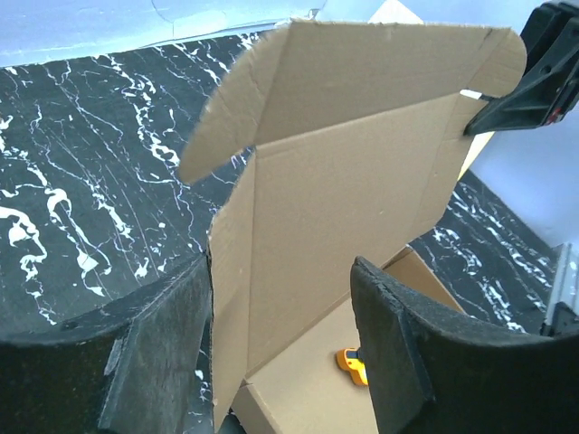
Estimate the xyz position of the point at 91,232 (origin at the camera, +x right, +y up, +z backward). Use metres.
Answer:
(-0.182, -0.013, -0.336)

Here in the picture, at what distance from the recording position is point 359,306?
0.422 ft

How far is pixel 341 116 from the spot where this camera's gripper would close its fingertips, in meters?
0.089

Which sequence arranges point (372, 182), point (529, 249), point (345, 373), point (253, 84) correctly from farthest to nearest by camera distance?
point (529, 249), point (345, 373), point (372, 182), point (253, 84)

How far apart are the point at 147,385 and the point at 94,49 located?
1.679 ft

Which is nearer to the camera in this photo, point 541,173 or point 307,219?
point 307,219

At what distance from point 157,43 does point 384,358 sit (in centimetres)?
56.9

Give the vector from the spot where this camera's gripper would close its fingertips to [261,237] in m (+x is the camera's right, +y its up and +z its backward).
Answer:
(-0.010, 0.010, -0.038)

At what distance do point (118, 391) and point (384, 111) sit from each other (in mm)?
205

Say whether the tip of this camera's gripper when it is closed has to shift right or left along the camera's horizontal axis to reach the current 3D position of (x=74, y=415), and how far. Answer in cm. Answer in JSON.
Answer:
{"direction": "left", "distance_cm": 3.3}

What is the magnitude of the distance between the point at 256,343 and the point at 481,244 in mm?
504

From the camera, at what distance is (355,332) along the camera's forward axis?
39.8cm

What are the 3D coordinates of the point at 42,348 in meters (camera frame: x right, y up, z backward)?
(-0.032, -0.017, -0.046)

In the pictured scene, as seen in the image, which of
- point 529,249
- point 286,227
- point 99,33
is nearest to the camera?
point 286,227

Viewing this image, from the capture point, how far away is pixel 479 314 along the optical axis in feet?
1.655

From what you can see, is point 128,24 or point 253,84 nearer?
point 253,84

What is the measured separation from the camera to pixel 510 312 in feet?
1.762

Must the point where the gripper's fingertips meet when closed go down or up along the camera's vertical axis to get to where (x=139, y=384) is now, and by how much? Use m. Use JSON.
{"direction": "down", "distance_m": 0.018}

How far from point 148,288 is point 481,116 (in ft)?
1.169

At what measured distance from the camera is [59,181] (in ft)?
1.148

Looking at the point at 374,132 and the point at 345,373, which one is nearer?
the point at 374,132

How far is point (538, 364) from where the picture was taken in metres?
0.043

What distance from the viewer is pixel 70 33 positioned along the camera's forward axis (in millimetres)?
438

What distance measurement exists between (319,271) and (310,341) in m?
0.137

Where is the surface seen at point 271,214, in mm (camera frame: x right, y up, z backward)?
(-6, 3, -186)

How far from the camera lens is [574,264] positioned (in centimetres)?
70.1

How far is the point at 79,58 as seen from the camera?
447 millimetres
